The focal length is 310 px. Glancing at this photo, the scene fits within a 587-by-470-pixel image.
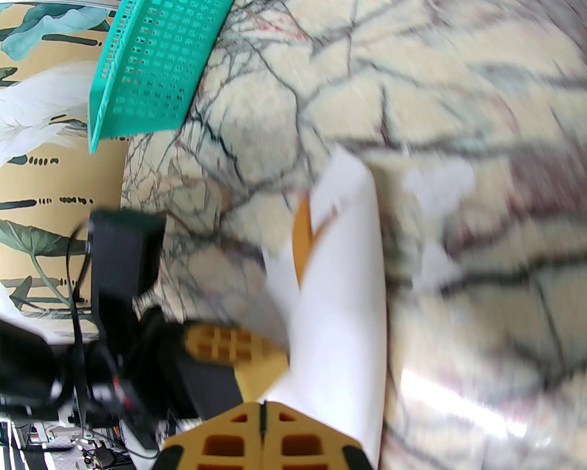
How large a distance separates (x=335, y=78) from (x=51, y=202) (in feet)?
2.057

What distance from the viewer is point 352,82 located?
158 millimetres

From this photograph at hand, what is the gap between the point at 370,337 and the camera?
0.443ft

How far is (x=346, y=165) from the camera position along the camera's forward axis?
0.527 ft

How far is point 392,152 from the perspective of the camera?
0.142m

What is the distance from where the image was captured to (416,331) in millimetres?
130

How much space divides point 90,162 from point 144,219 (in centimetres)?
54.4

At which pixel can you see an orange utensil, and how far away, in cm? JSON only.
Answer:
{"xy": [301, 238], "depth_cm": 18.1}

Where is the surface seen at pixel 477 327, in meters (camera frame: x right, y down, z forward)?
(0.079, 0.038, 0.108)

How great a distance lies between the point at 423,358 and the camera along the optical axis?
0.126 meters

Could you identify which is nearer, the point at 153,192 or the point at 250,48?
the point at 250,48

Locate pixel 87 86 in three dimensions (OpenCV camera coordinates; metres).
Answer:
(-0.434, -0.326, 0.488)

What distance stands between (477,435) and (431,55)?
0.594 ft

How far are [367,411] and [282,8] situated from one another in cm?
28.6

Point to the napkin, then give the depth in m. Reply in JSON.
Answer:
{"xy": [342, 299], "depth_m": 0.141}

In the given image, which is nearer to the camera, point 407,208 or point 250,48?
point 407,208

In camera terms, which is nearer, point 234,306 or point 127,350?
point 127,350

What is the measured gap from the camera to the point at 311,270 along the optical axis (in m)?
0.156

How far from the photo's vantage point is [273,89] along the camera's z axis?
0.683 ft
